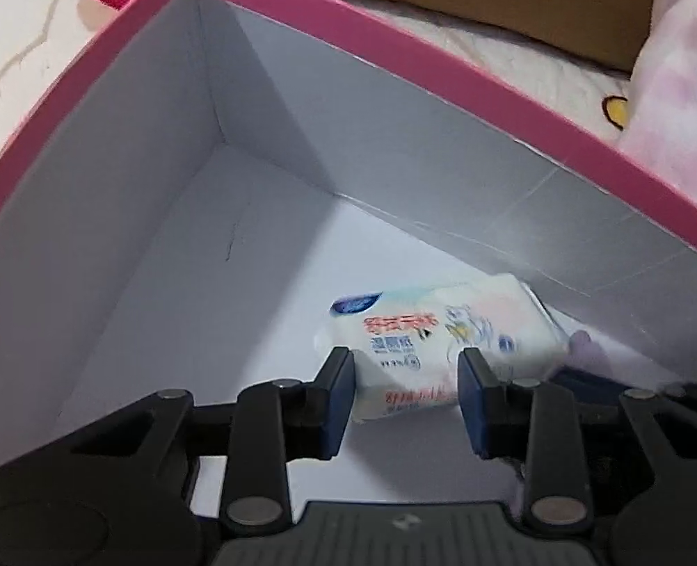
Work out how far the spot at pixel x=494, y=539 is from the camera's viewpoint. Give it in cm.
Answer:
about 5.8 centimeters
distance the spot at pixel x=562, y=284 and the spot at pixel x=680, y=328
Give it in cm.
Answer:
about 5.3 centimeters
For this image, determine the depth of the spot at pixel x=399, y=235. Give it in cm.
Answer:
about 21.2 centimeters
